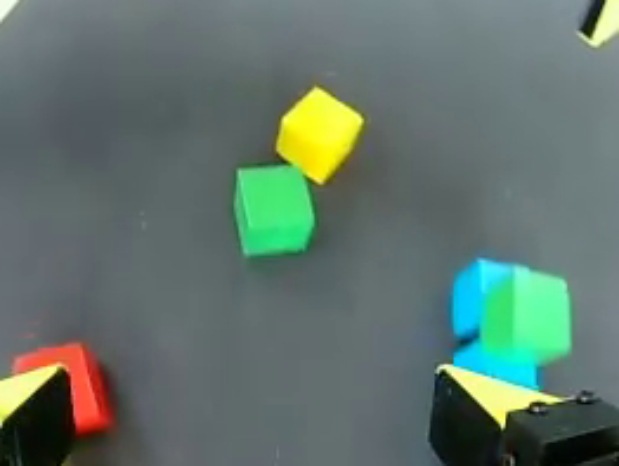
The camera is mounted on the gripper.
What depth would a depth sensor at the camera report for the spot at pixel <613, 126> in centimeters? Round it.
34 cm.
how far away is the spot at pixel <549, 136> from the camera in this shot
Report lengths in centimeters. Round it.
31 cm.
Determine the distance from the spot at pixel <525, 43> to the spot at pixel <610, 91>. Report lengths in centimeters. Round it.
9 cm.
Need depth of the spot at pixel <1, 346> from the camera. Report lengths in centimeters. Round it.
19 cm.
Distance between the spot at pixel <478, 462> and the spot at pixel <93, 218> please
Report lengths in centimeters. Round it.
21 cm.
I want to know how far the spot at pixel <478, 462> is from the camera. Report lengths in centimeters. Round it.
8 cm.
